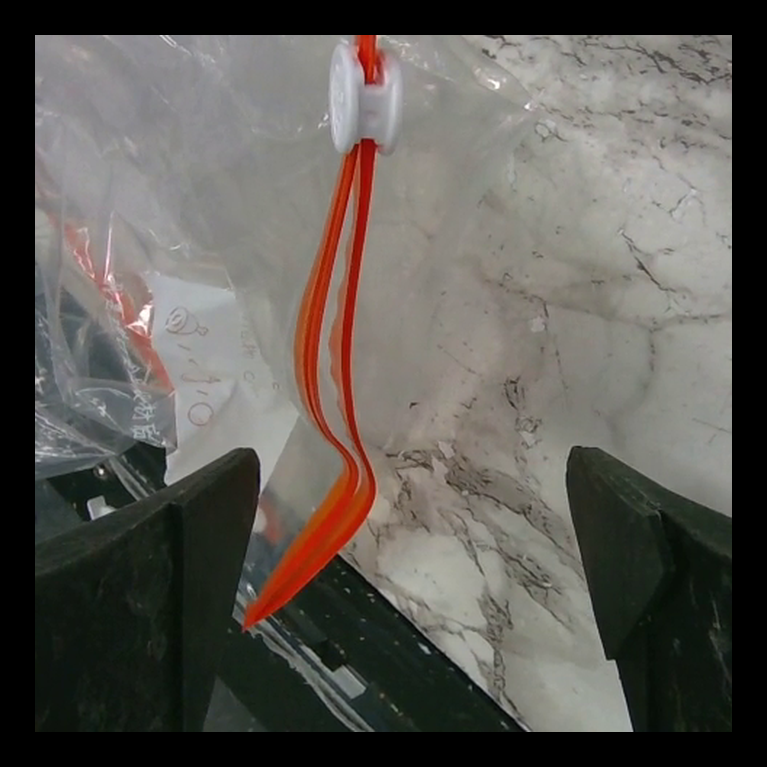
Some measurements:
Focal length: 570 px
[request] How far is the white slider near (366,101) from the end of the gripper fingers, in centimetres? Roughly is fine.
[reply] 9 centimetres
